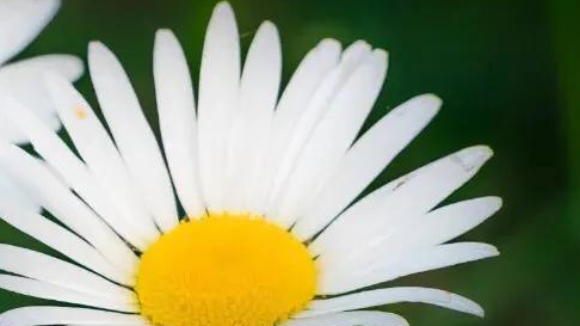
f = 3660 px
From this vantage point, how far off is the yellow disc floret at pixel (224, 277)?

35.5 centimeters.

please estimate depth for the narrow white petal at pixel (133, 135)

37.2 centimeters.

Work out how far the point at (343, 266) is from the camera's viewpoint.

36.1 centimeters.

Measure the straight-line distance from the yellow disc floret at pixel (224, 277) to the narrow white petal at pixel (133, 135).

2.4 centimeters.

For this image, determine the depth of the point at (277, 203).

37.0 centimeters.

I want to know how far the point at (109, 157) is from the point at (271, 226).

1.9 centimeters.

What is the depth value of the point at (271, 226)?

36.6 centimeters.

